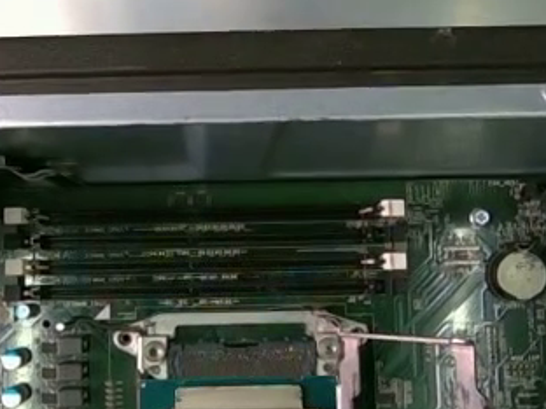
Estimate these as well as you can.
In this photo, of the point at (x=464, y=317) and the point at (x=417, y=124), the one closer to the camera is the point at (x=417, y=124).
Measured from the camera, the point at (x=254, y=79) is 14 cm away.
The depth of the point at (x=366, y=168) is 28 cm.
